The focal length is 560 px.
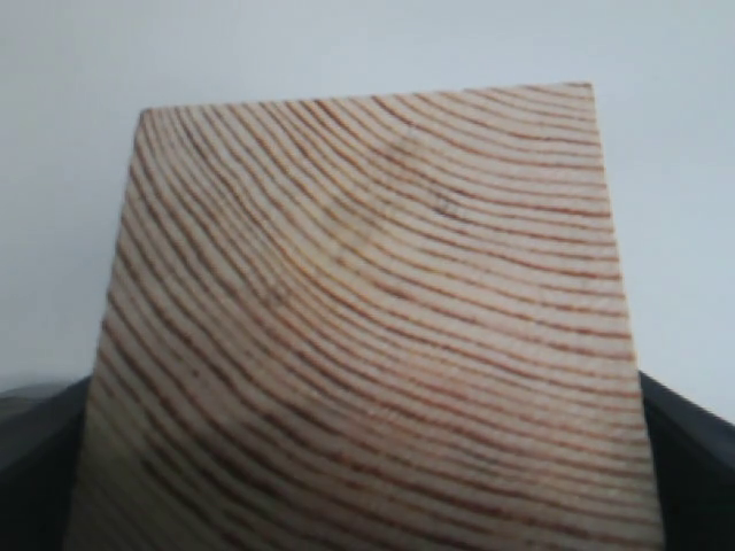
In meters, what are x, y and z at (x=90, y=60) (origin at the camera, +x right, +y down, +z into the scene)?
(-0.191, -0.133, 0.395)

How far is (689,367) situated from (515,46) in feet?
0.698

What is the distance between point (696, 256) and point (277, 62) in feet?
0.898

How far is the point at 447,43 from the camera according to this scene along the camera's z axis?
366 mm

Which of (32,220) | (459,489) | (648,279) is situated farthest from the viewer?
(32,220)

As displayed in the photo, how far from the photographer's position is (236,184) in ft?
0.266

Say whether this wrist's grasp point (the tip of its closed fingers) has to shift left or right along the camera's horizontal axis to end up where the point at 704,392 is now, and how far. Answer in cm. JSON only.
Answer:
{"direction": "right", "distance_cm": 15.6}

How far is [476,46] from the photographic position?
36.2cm

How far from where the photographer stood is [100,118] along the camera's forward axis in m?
0.375

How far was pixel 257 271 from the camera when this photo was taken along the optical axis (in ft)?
0.249

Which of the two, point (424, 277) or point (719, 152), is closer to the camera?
point (424, 277)

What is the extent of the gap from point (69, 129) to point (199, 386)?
363mm

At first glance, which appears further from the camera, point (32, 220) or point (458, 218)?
point (32, 220)

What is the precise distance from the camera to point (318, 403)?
69mm

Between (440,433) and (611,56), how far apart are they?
0.342 m

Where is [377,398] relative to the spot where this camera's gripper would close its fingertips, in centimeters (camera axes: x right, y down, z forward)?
(0.0, -1.6, -5.1)

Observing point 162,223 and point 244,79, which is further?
point 244,79

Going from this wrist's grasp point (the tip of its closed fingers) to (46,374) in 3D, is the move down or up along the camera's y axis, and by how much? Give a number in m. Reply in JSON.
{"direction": "down", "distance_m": 0.032}

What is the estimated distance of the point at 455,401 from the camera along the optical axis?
0.068m

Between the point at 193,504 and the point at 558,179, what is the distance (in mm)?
62

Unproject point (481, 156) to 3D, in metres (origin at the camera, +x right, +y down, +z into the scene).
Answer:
(0.017, -0.014, 0.082)

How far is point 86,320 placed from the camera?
0.319 meters

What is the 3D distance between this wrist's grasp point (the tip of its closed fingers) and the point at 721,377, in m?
0.222

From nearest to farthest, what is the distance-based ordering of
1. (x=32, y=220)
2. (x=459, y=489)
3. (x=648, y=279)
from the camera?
(x=459, y=489) < (x=648, y=279) < (x=32, y=220)

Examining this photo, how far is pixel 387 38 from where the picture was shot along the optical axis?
0.373 metres

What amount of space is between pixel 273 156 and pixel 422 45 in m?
0.313

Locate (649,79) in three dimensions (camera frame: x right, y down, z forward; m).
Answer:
(0.166, -0.102, 0.337)
